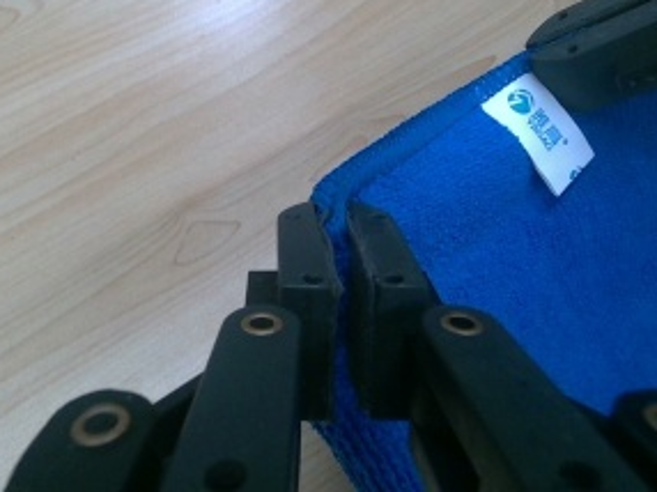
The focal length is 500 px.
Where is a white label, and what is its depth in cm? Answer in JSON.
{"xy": [522, 106], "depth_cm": 13.7}
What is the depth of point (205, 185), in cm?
21.5
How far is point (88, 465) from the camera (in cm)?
5.1
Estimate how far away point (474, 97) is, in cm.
13.7
